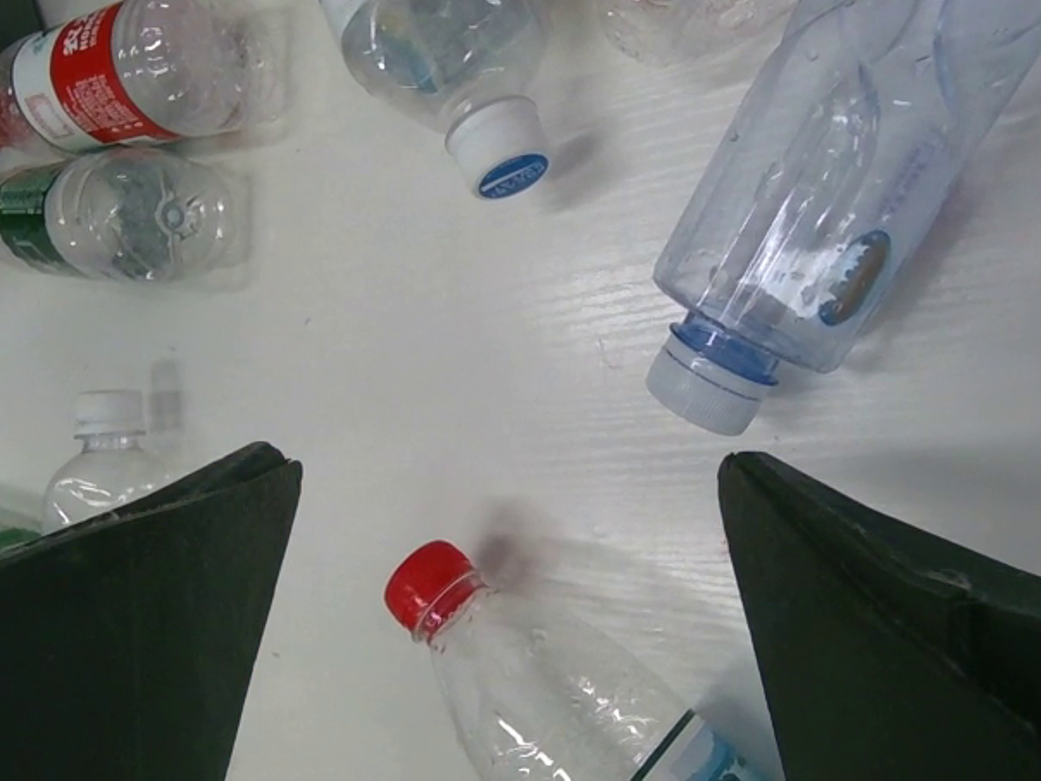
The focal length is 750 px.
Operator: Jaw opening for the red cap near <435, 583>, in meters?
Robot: 0.032
